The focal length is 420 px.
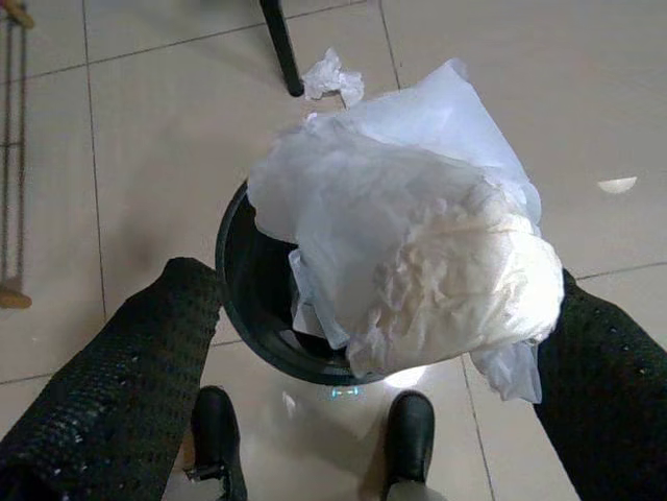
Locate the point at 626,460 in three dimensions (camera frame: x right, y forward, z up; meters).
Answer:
(0.044, 0.062, -0.032)

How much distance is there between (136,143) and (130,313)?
29.06 inches

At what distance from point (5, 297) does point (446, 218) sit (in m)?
0.809

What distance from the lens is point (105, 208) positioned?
2.310ft

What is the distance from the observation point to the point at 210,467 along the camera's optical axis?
576 millimetres

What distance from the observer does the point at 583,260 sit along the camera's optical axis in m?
0.616

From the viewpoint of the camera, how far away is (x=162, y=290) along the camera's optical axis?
7.9 cm

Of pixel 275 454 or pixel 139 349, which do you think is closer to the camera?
pixel 139 349

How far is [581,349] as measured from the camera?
69 millimetres

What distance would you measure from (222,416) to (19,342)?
14.30 inches

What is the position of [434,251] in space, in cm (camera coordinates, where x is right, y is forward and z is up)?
(1.7, 6.8, -0.1)

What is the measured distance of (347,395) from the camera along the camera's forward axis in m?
0.611

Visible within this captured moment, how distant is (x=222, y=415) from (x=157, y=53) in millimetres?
621

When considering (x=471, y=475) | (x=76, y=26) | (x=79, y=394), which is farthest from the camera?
(x=76, y=26)

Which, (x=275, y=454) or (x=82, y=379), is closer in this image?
(x=82, y=379)

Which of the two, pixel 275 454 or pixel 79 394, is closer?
pixel 79 394

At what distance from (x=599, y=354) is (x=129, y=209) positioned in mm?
743

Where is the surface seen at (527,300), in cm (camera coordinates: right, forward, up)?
(3.0, 6.4, -0.9)

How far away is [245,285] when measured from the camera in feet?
1.623

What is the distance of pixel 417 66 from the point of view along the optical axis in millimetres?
695

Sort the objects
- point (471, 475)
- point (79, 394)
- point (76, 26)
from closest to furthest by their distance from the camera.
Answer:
point (79, 394)
point (471, 475)
point (76, 26)

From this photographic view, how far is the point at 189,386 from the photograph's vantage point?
7.3cm

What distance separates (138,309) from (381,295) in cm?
4.2
